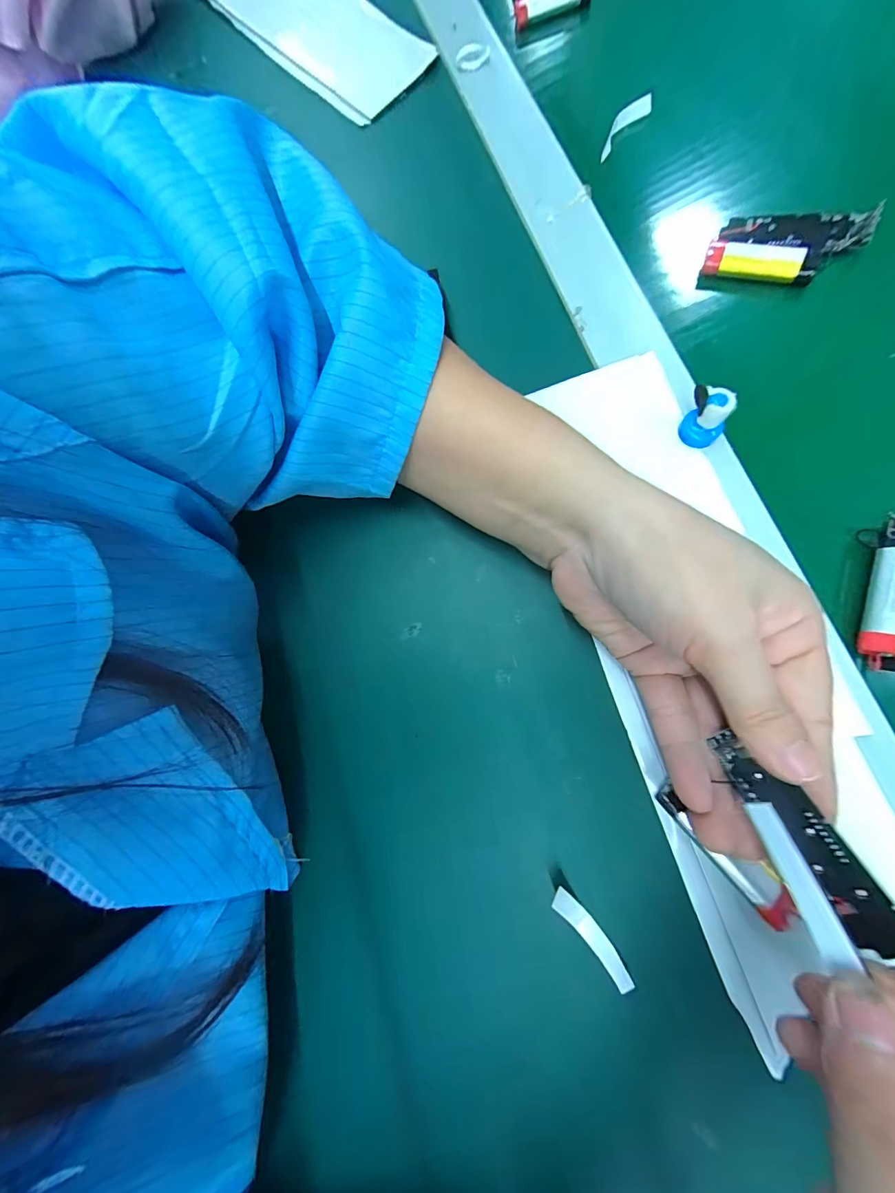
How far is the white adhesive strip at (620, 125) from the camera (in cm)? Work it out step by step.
Edge pixels: (652, 100), (600, 153)
True size ≈ 4.7 cm
Apparent size = √((652 − 600)² + (153 − 100)²) = 74 px
Focal length ≈ 420 px
Depth = focal length × true size / apparent size = 420 × 4.7 / 74 = 26.7 cm
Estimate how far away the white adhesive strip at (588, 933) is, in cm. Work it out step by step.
Edge pixels: (555, 891), (634, 990)
True size ≈ 5.1 cm
Apparent size = √((634 − 555)² + (990 − 891)²) = 127 px
Depth = focal length × true size / apparent size = 420 × 5.1 / 127 = 16.9 cm
